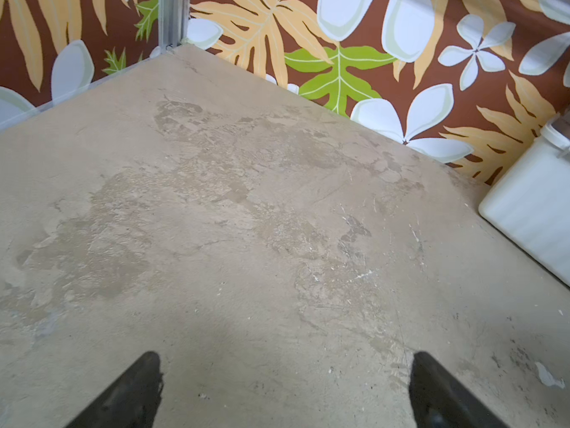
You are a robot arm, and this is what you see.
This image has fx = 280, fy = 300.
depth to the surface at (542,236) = 37.5 centimetres
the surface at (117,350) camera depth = 18.4 centimetres
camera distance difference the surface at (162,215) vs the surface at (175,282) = 3.5 centimetres
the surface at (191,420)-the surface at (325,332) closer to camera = The surface at (191,420)
